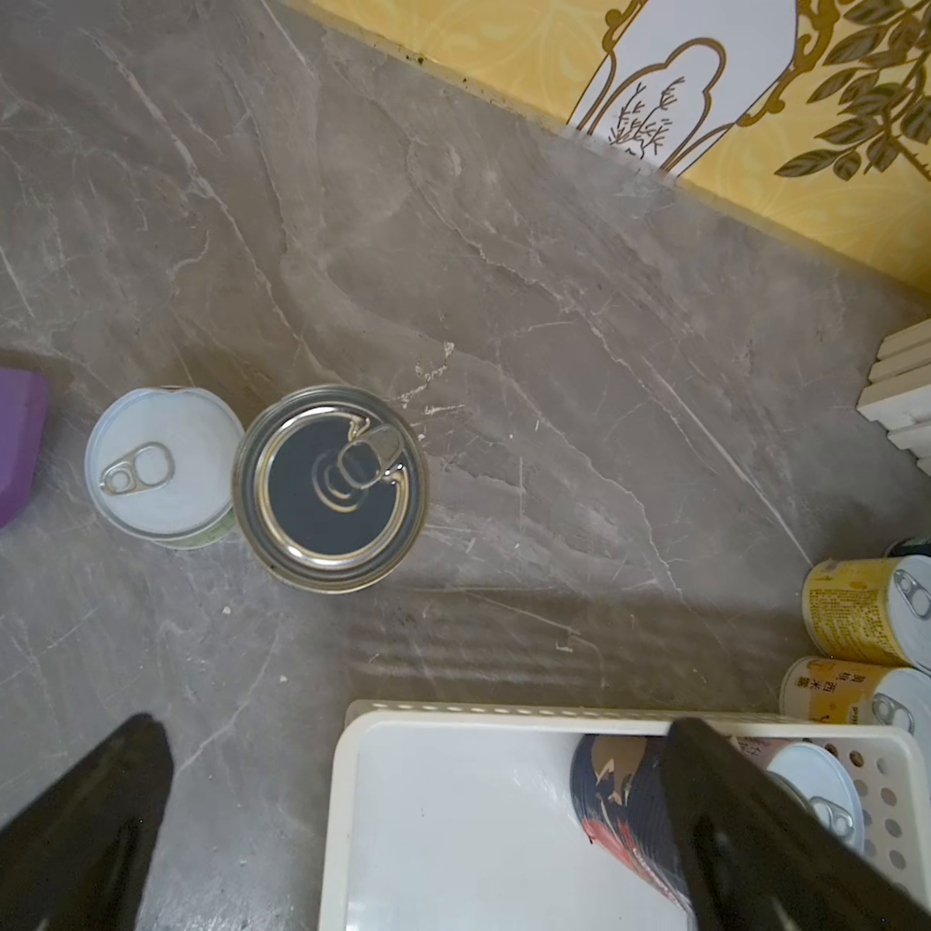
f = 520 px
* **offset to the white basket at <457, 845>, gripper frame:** Right: 1.2 inches / down: 9.5 inches / forward: 4.4 inches
